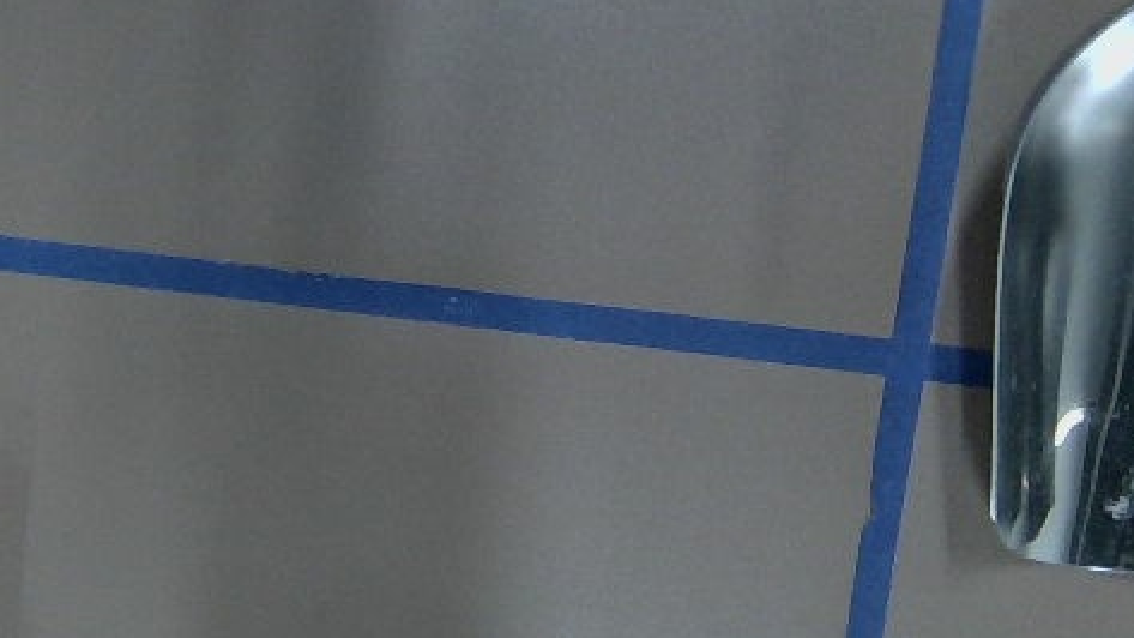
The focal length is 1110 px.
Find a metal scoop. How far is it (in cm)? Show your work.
Position in the image: (1120, 317)
Edge pixels: (1107, 25), (1107, 569)
Apparent span = 569 - 25 = 544 px
Actual span ≈ 13.3 cm
Distance = focal length × actual span / apparent span = 1110 × 13.3 / 544 = 27.1 cm
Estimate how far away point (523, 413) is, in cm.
30.1
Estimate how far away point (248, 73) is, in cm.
30.1
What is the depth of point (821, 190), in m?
0.289
